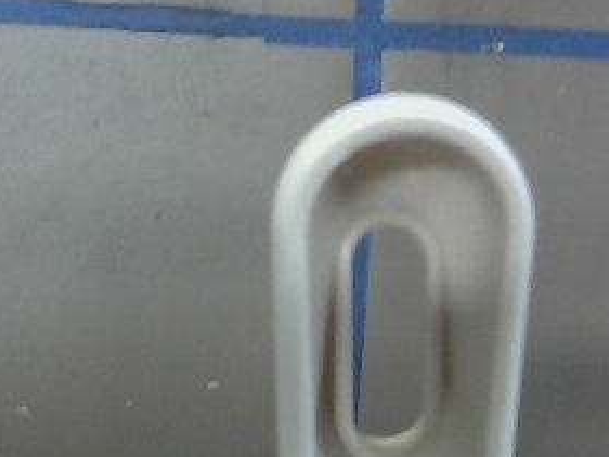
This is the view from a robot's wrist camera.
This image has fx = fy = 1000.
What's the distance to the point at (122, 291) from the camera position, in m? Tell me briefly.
Looking through the camera, the point at (122, 291) is about 0.371m away.
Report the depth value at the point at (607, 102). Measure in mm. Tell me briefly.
In camera coordinates, the point at (607, 102) has a depth of 365mm.
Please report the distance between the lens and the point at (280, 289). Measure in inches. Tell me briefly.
The point at (280, 289) is at a depth of 5.2in.
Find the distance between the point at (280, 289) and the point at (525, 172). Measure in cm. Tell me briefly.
A string stretched from the point at (280, 289) to the point at (525, 172) would measure 25.0cm.
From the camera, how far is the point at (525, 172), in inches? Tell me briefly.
Looking through the camera, the point at (525, 172) is about 14.4in away.
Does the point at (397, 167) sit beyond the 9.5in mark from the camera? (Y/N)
N
